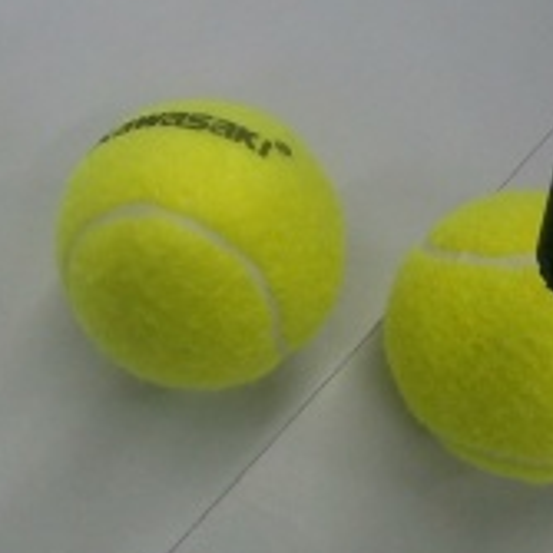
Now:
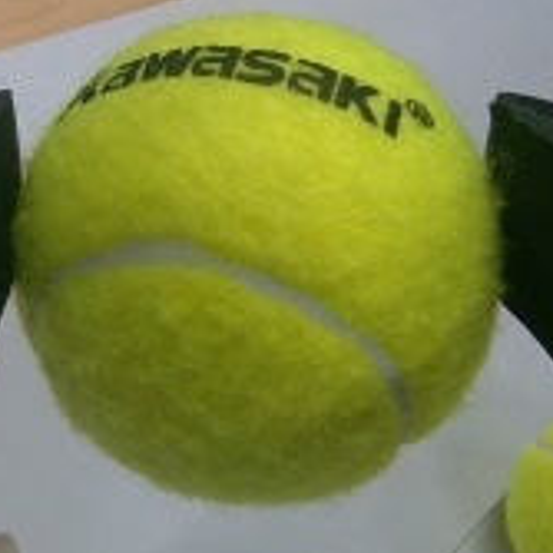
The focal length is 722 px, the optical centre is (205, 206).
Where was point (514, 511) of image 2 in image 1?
[390, 335]
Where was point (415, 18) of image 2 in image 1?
out of view
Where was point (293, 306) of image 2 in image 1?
moved
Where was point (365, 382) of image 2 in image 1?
moved
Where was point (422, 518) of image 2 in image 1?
hidden
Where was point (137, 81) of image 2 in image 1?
on the gripper
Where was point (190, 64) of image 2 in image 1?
on the gripper
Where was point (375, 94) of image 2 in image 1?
on the gripper
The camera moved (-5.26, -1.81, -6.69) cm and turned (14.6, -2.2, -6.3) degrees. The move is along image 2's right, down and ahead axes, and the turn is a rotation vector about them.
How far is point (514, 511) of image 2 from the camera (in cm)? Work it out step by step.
Same point in image 1: (390, 335)
Lens distortion: small
Corrected for the turn = (390, 335) rotated by (-14.6, 2.2, 6.3) degrees = (410, 565)
Shift in x = 410 - 514 = -104 px
Pixels from centre = 410 - 205 = 205 px
Depth = (focal length * move right - pixels from centre * move ahead) / shift = (722 * (-5.26) - 205 * (-6.69)) / (-104) = (-3797.72 - (-1371.45)) / (-104) = -2426.27 / (-104) = 23.3 cm
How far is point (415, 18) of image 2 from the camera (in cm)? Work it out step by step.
Same point in image 1: out of view, so can't triangulate
Depth by eye ~ 46.5 cm
